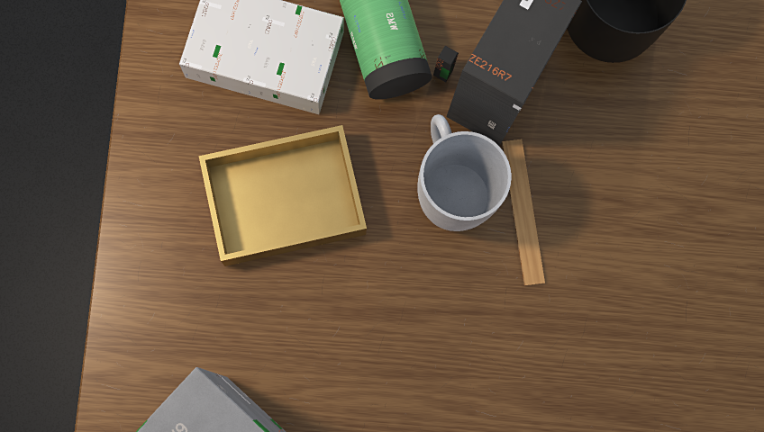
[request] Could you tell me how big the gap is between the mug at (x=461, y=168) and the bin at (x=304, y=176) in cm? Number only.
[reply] 5.2
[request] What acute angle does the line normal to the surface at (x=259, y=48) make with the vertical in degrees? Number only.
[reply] 0
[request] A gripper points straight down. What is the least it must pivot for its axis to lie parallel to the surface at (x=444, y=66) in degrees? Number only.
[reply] 1
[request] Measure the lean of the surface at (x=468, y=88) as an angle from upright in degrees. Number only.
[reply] 0
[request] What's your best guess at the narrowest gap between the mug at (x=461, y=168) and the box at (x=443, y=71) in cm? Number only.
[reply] 5.0
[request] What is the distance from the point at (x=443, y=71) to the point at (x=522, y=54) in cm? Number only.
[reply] 12.9
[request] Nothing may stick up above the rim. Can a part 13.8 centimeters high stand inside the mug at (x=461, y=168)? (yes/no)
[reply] No.
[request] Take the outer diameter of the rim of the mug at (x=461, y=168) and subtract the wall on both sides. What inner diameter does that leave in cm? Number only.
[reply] 7.2
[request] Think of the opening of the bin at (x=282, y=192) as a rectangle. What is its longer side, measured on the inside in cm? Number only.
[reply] 12.3
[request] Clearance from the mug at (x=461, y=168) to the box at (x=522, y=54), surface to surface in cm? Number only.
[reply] 1.9
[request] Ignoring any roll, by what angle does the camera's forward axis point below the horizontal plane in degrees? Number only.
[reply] 79
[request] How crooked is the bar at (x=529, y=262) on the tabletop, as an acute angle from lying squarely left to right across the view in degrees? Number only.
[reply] 82
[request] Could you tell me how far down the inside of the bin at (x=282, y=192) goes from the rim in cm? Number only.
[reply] 3.0
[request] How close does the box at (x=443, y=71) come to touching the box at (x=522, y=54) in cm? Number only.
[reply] 1.7
